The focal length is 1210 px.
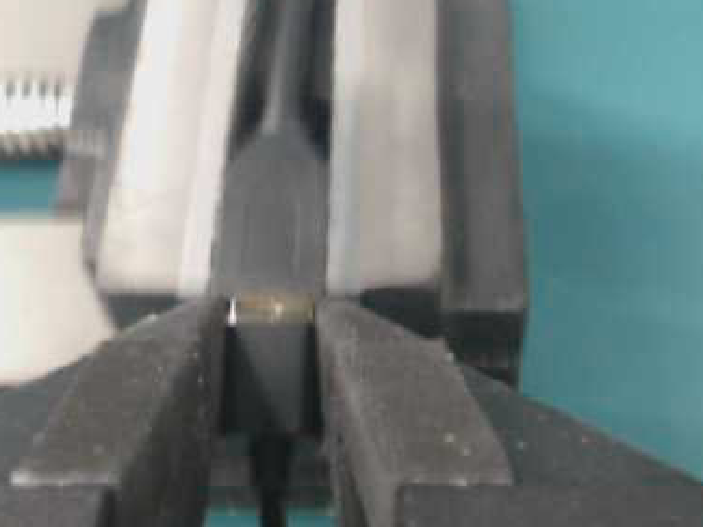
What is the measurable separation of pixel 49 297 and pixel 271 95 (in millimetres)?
56

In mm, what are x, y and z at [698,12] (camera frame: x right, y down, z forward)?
(86, -62, 309)

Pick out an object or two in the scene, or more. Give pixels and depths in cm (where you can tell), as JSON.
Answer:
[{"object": "grey vise", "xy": [383, 86], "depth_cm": 20.7}, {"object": "USB cable", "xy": [271, 353]}, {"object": "fixed female connector", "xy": [271, 205], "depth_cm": 19.3}]

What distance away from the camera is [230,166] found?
7.82 inches

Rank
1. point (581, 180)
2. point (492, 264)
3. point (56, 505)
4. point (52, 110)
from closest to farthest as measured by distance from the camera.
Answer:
point (56, 505)
point (492, 264)
point (52, 110)
point (581, 180)

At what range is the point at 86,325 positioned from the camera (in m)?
0.217

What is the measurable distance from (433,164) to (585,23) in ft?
0.419

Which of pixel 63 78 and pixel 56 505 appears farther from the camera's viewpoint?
pixel 63 78

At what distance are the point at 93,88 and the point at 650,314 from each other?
0.119 m

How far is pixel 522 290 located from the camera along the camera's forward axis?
19.0 cm

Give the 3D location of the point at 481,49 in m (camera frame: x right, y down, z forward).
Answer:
(0.024, -0.039, 0.224)

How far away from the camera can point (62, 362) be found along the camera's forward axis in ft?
0.697

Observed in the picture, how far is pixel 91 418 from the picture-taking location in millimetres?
102

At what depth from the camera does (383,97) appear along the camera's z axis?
206 millimetres

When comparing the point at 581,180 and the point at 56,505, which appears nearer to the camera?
the point at 56,505

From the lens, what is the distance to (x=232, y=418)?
16.4 cm

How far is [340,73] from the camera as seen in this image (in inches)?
8.22
